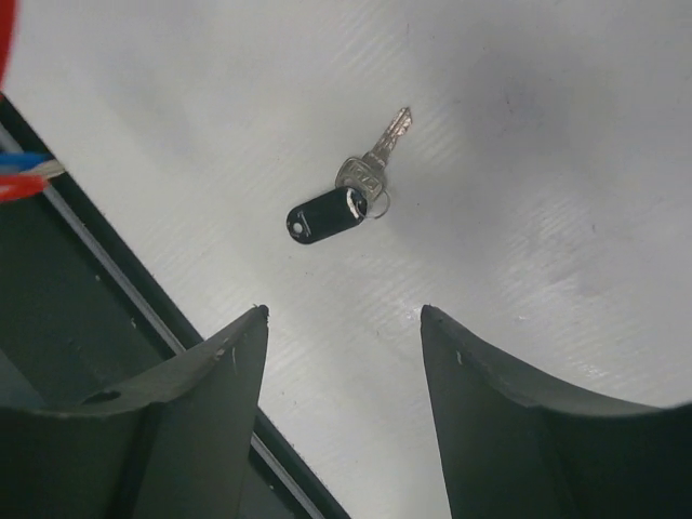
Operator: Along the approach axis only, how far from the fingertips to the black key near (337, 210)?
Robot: The black key near (337, 210): 7.9 centimeters.
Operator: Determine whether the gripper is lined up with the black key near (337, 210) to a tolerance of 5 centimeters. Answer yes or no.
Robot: yes
